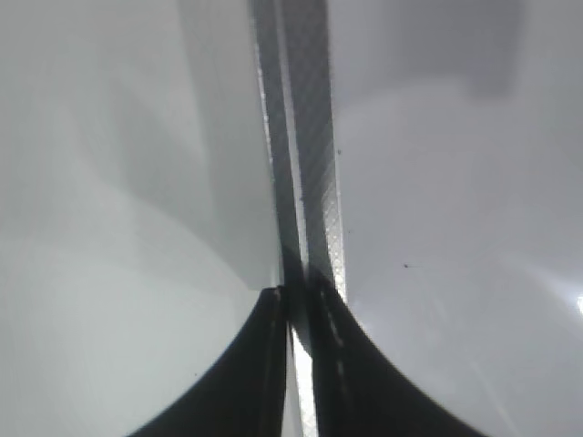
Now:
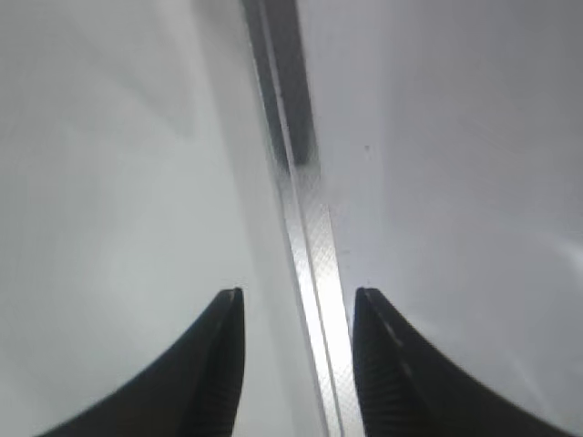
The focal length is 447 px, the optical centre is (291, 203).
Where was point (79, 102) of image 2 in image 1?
[32, 182]
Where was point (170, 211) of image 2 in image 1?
[145, 313]
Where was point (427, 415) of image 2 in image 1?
on the gripper
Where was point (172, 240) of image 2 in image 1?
[146, 346]
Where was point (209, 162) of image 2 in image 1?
[198, 256]
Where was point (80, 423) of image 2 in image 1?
on the gripper
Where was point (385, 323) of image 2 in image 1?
on the gripper
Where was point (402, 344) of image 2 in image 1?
on the gripper
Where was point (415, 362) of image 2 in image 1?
on the gripper
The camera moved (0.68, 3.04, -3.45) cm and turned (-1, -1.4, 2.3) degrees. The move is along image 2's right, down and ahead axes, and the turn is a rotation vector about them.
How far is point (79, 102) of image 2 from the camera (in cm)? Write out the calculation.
Same point in image 1: (32, 182)
Lens distortion: small
Corrected for the turn = (32, 182) rotated by (1, 1.4, -2.3) degrees = (45, 185)
Shift in y = 185 − 102 = 83 px
Pixels from centre = 185 − 203 = -18 px
Depth = (focal length × move down − pixels from centre × move ahead) / shift = (447 × 3.04 − (-18) × (-3.45)) / 83 = (1358.88 − 62.1) / 83 = 1296.78 / 83 = 15.6 cm
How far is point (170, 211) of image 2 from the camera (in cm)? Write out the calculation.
Same point in image 1: (145, 313)
Lens distortion: small
Corrected for the turn = (145, 313) rotated by (1, 1.4, -2.3) degrees = (162, 309)
Shift in y = 309 − 211 = 98 px
Pixels from centre = 309 − 203 = 106 px
Depth = (focal length × move down − pixels from centre × move ahead) / shift = (447 × 3.04 − 106 × (-3.45)) / 98 = (1358.88 − (-365.7)) / 98 = 1724.58 / 98 = 17.6 cm
